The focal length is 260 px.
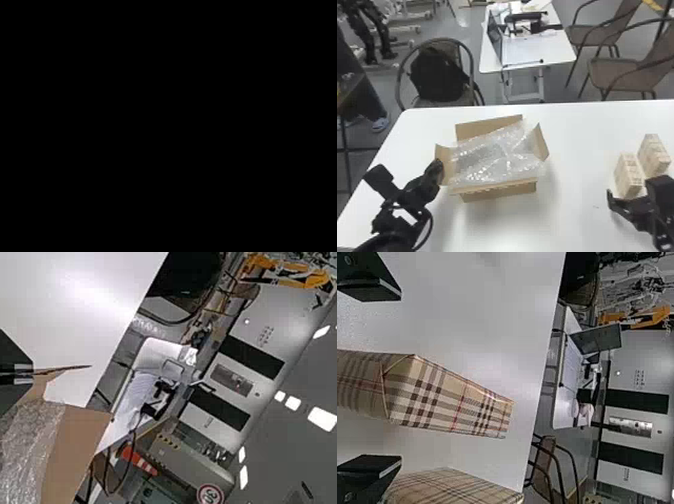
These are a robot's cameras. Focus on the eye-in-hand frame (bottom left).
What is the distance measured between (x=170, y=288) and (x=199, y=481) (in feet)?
24.979

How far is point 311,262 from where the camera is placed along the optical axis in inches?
133.71

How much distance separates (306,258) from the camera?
336.8cm

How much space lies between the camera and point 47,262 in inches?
11.35

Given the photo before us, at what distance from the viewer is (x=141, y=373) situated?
1.128 metres

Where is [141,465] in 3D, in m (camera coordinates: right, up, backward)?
(-0.505, -1.629, -4.819)

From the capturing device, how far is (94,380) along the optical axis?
0.539m

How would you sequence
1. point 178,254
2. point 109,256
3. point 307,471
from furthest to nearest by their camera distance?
point 307,471 > point 178,254 > point 109,256

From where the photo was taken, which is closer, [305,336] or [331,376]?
[331,376]

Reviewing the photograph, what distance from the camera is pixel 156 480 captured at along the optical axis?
33.547 feet

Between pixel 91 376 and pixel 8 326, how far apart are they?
0.243m

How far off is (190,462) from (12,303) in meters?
8.158

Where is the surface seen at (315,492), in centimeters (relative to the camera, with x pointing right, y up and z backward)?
(191.4, -151.0, -368.2)

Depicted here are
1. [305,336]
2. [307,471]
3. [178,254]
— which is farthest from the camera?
[305,336]

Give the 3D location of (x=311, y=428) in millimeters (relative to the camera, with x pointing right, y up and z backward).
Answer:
(2573, -926, -5097)

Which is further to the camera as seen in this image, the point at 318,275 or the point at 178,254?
the point at 318,275

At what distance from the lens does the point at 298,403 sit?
662.8cm

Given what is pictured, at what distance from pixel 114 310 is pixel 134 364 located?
0.579 m

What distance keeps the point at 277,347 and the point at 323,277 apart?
4.147 m

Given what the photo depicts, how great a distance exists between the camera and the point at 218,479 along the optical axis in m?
7.802

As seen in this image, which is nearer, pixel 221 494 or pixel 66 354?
pixel 66 354

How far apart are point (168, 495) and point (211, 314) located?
7.616 meters

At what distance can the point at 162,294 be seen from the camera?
123.4 cm
